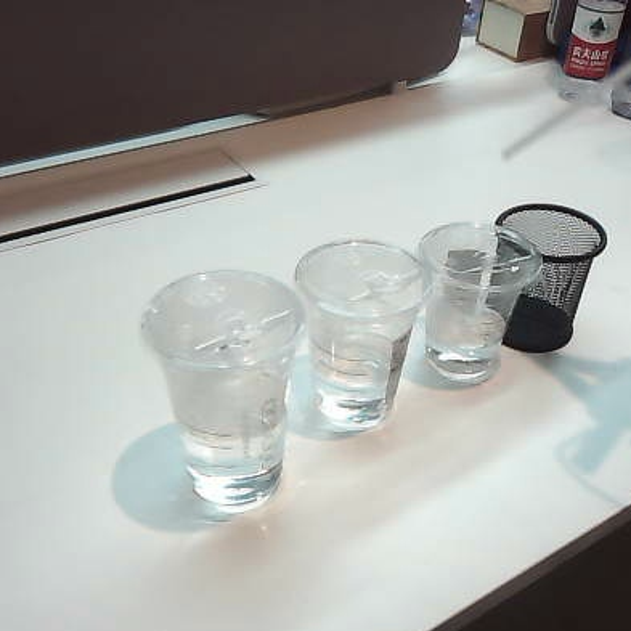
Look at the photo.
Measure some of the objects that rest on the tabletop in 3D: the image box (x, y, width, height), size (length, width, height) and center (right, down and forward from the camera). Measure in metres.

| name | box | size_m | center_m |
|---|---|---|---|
| clear plastic cup | [143, 271, 160, 241] | [0.086, 0.077, 0.150] | [-0.054, 0.061, 0.468] |

